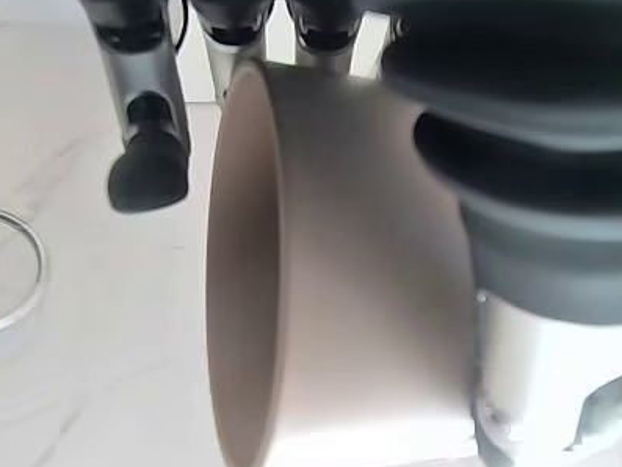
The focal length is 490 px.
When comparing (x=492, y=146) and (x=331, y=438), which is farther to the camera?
(x=331, y=438)

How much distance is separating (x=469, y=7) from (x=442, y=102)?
0.01 metres

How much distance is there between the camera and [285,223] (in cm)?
8.8

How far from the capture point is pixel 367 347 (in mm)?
89

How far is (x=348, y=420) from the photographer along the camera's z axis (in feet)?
0.30

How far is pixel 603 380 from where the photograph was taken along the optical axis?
76 mm

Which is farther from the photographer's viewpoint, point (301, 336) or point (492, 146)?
point (301, 336)

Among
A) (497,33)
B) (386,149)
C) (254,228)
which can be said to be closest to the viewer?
(497,33)

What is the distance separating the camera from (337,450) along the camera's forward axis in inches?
3.85

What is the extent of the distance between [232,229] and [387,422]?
87 millimetres

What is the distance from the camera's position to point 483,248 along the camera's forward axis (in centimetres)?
7.1

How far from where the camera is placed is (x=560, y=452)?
0.09m

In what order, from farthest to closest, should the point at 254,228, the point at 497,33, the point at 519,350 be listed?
the point at 254,228 → the point at 519,350 → the point at 497,33

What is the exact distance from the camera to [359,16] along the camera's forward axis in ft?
0.39

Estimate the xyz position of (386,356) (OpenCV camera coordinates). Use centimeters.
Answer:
(1.4, 2.3, 9.0)

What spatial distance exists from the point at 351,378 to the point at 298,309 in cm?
1.6

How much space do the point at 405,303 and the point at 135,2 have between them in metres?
0.08

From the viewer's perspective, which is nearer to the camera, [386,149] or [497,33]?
[497,33]

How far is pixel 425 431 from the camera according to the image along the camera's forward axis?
100 mm

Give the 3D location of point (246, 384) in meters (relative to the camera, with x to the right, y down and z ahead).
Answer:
(-0.020, 0.046, 0.149)

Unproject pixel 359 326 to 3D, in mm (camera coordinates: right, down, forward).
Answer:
(9, 17, 89)

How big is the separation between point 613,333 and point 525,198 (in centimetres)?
2.7
